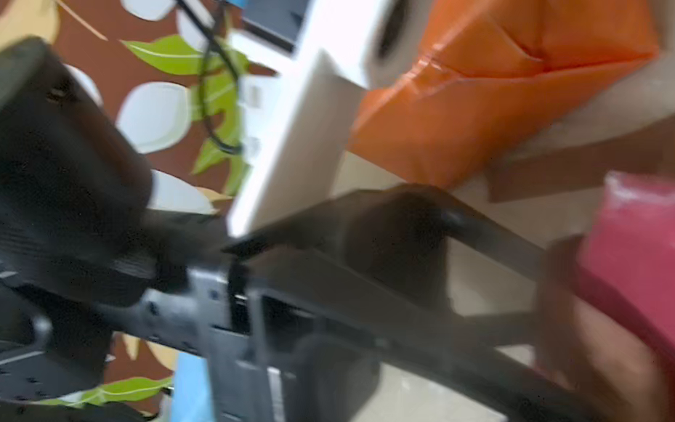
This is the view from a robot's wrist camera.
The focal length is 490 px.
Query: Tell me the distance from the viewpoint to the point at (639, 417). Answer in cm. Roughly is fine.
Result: 10 centimetres
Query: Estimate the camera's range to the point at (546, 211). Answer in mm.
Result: 240 millimetres
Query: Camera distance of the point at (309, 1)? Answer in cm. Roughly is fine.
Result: 14 centimetres
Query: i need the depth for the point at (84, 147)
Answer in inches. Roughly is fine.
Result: 6 inches
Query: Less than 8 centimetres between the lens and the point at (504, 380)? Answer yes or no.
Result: No
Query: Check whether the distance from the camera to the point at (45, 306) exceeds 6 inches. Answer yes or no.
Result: Yes
